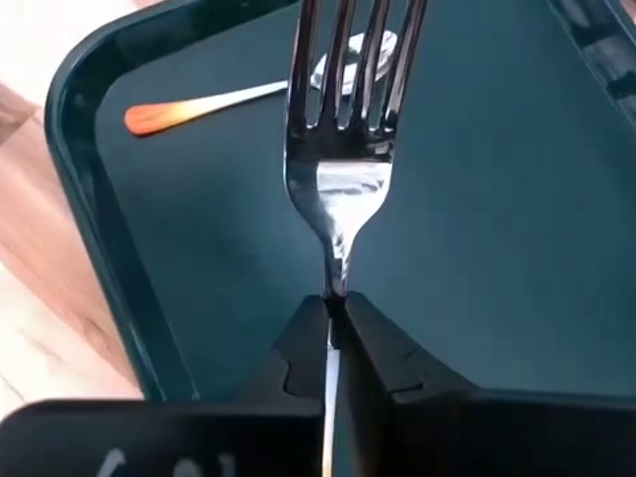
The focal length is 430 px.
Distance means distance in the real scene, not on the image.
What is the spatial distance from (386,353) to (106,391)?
21.1cm

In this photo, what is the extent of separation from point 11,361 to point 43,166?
117 mm

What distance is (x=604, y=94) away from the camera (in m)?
0.29

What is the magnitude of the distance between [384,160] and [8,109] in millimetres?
265

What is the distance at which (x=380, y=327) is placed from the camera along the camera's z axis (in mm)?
84

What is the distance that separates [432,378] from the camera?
6.5cm

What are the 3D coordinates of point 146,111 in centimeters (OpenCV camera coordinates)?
(-10.8, -7.9, 25.8)

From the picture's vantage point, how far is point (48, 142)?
229mm

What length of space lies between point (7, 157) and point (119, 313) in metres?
0.13

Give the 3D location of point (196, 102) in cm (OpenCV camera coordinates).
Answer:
(-7.7, -8.5, 26.3)

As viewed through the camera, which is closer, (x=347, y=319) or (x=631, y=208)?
(x=347, y=319)

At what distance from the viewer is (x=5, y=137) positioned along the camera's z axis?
0.820 ft

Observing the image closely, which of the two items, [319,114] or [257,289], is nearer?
[319,114]

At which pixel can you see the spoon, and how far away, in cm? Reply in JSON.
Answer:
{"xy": [251, 92], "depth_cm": 26.6}

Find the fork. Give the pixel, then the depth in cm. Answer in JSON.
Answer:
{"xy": [345, 146], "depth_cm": 10.9}

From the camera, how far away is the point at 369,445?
0.07 meters

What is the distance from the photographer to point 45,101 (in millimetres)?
257

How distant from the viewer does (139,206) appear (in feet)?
0.81

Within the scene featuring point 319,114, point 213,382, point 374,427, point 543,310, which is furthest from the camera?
point 543,310
